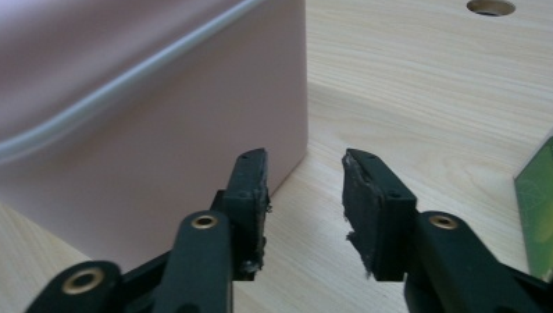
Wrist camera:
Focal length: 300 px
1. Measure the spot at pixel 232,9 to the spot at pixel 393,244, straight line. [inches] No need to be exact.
3 in
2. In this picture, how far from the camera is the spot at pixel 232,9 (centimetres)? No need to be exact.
9 cm
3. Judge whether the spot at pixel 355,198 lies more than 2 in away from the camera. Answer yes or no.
Yes
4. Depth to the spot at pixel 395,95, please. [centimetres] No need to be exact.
26 cm
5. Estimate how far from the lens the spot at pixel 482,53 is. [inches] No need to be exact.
11 in
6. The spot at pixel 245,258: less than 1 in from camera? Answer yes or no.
No
